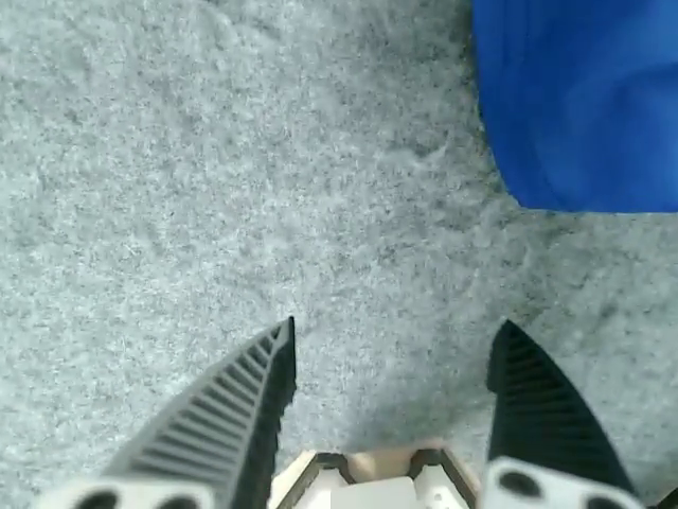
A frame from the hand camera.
The spot at (195, 431) sits 8.8cm from the camera.
The distance between the lens and the spot at (391, 295) is 20.3cm.
Along the optical axis, the spot at (357, 469) is offset behind the spot at (469, 232) by 5.3cm.
